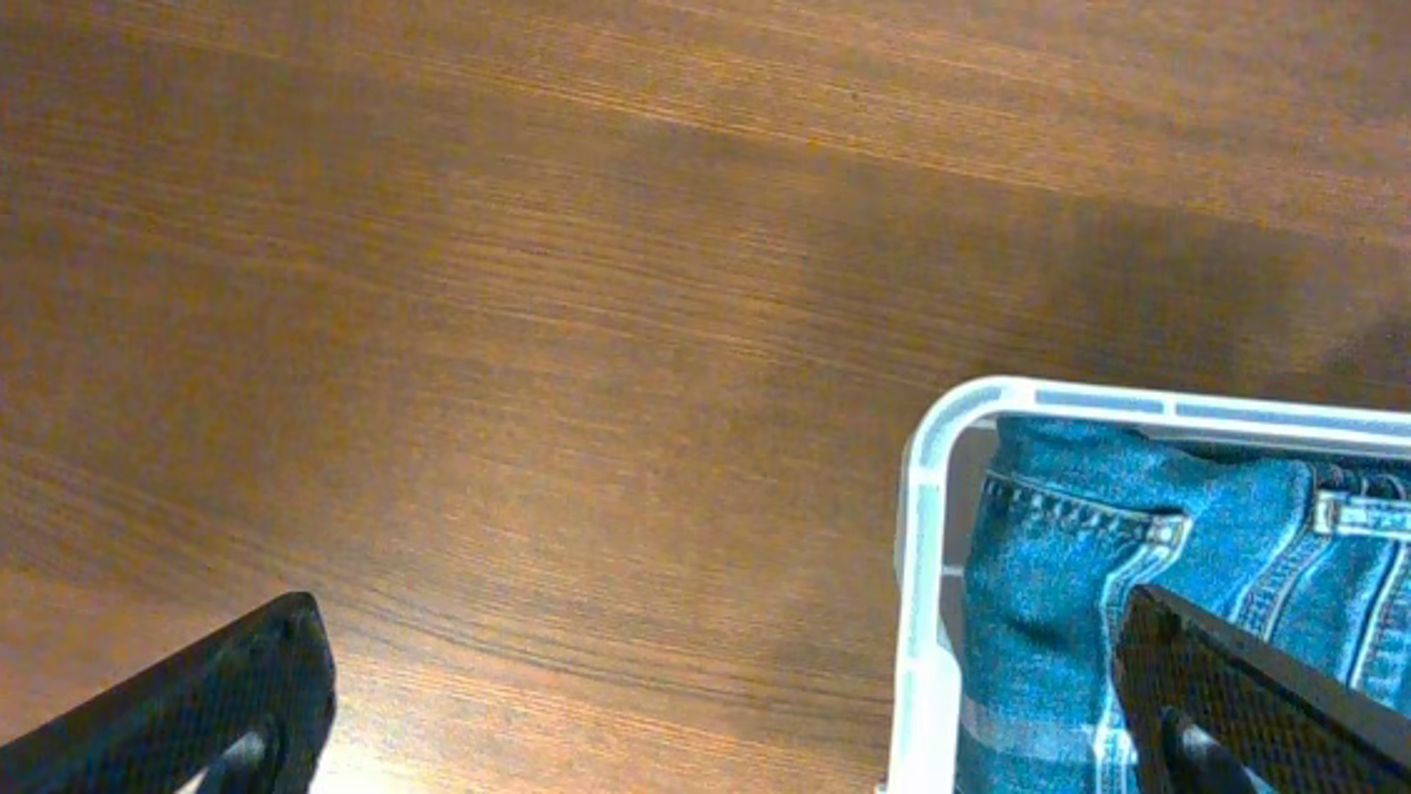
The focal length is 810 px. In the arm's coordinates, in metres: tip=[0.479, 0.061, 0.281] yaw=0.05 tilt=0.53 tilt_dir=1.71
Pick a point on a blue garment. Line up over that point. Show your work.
Blue garment: pixel (1357, 565)
Spot straight below the gripper: (757, 461)
Gap right in the image ≈ 0.198 m
Gap up in the image ≈ -0.024 m
Image right, in the arm's axes = (cos(yaw), sin(yaw)) = (cos(0.05), sin(0.05)) = (0.999, 0.050)
Image up, in the arm's axes = (-sin(yaw), cos(yaw)) = (-0.050, 0.999)
Move = gap right × image right + gap up × image up = 0.198 × (0.999, 0.050) + (-0.024) × (-0.050, 0.999) = (0.199, -0.014) m
New position = tip + move = (0.479, 0.061) + (0.199, -0.014) = (0.678, 0.047) m
Distance to move = √(0.199² + (-0.014)²) = 0.199 m
Lined up before moving (within 0.02 m)? 0.199 ≥ 0.02, so no
